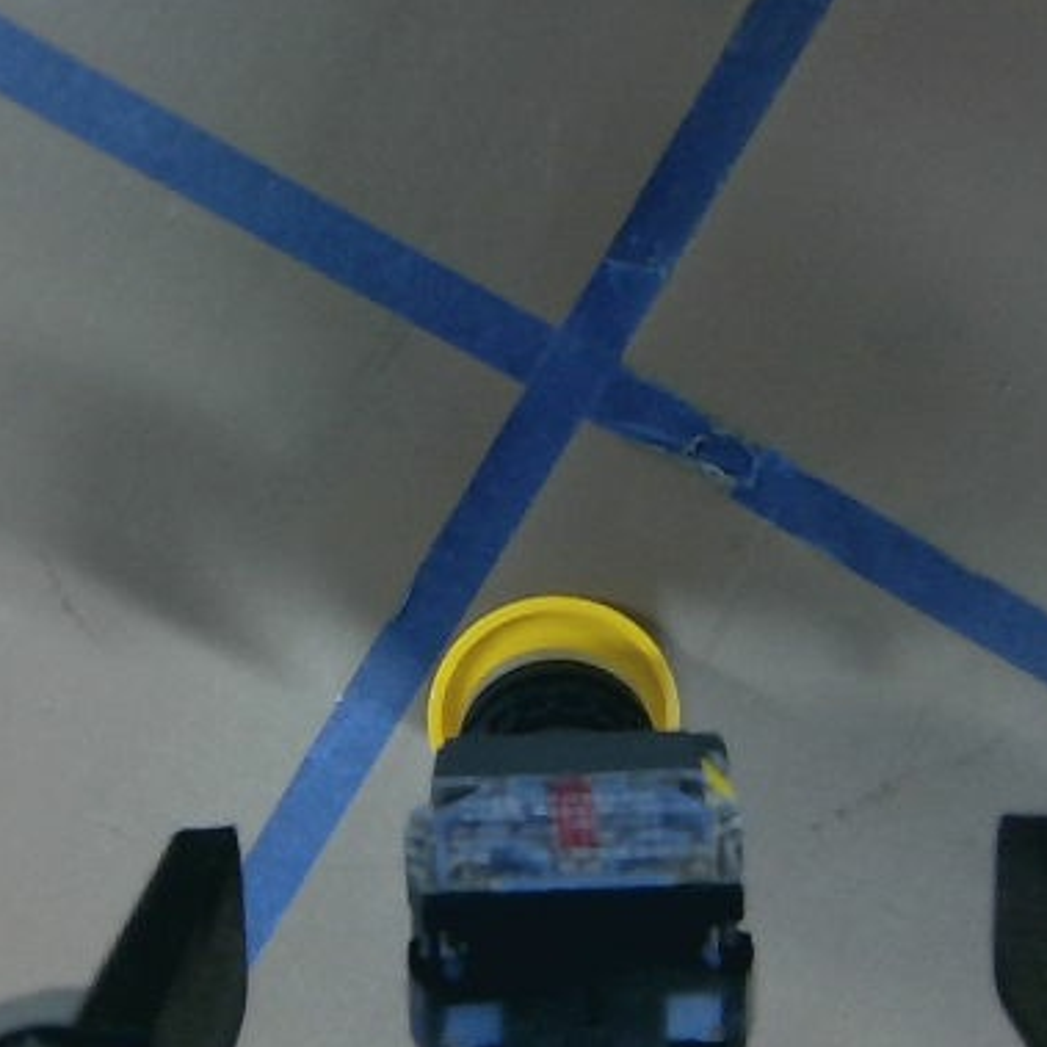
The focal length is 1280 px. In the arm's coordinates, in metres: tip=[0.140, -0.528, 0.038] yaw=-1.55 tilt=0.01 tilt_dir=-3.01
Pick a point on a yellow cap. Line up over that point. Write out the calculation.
Yellow cap: pixel (531, 631)
Where the gripper would land: (610, 854)
Offset right in the picture ~ -0.009 m
Offset up in the picture ~ 0.016 m
Picture right, in the arm's axes = (cos(yaw), sin(yaw)) = (cos(-1.55), sin(-1.55)) = (0.021, -1.000)
Picture up, in the arm's axes = (-sin(yaw), cos(yaw)) = (1.000, 0.021)
Move = offset right * picture right + offset up * picture up = -0.009 * (0.021, -1.000) + 0.016 * (1.000, 0.021) = (0.016, 0.009) m
Goal = tip + move = (0.140, -0.528) + (0.016, 0.009) = (0.156, -0.519) m
Length of the move = sqrt(0.016**2 + 0.009**2) = 0.018 m
Lined up before the move (within 0.02 m)? 0.018 < 0.02, so yes
